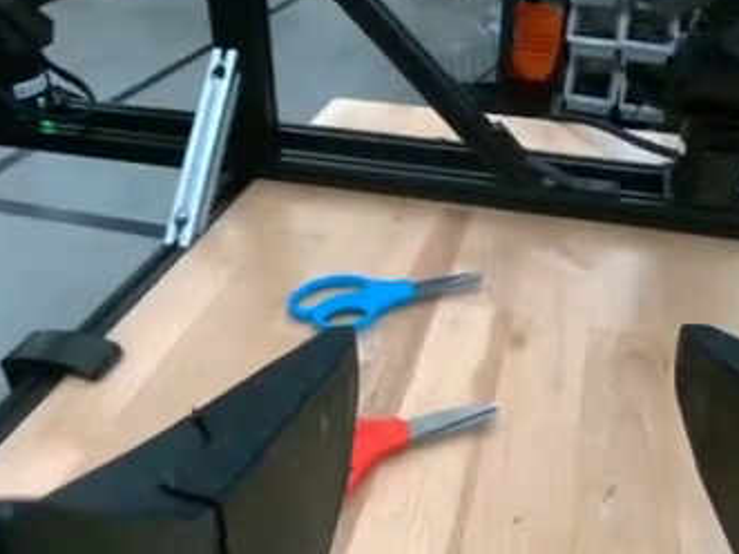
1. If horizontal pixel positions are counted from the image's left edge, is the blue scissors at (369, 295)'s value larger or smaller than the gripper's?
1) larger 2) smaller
2
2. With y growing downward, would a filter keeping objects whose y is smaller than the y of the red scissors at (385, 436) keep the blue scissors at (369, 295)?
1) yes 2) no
1
